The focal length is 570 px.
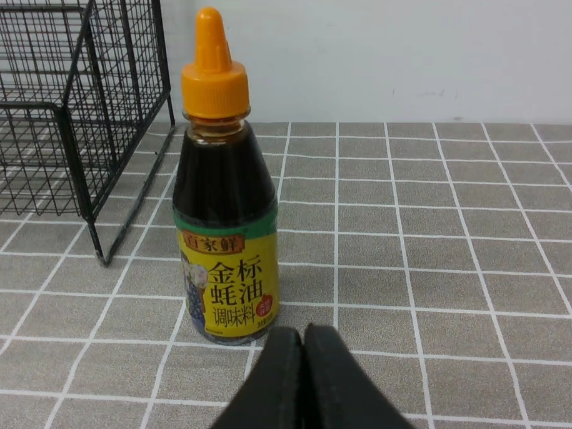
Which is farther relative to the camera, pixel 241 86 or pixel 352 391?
pixel 241 86

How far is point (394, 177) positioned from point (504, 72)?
0.177 m

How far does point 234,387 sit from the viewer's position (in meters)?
0.305

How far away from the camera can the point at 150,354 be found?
325 millimetres

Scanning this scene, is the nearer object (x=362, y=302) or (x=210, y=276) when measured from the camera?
(x=210, y=276)

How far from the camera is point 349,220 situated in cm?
44.5

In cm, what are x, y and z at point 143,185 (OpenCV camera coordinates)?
(-12.3, -2.5, 48.5)

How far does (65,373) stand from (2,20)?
0.398 meters

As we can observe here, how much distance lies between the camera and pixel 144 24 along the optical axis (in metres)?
0.514

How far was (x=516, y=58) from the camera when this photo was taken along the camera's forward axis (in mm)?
562

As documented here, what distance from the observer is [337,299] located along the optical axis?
367 millimetres

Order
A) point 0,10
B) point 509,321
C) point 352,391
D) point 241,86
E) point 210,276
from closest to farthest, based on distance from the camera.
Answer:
point 352,391, point 241,86, point 210,276, point 509,321, point 0,10

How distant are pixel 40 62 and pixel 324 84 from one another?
0.291 m

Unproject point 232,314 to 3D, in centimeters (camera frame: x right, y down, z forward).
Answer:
(-2.9, 5.5, 31.1)

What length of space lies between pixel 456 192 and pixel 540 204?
6.5 centimetres

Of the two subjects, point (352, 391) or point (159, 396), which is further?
point (159, 396)

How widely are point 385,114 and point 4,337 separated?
41.9 cm

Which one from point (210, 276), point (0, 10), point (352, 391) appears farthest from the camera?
point (0, 10)

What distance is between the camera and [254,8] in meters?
0.540

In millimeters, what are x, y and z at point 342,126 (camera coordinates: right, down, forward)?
(59, -91, 588)

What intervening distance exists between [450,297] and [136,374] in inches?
7.91

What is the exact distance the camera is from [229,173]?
270 mm

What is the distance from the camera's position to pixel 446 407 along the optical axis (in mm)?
300
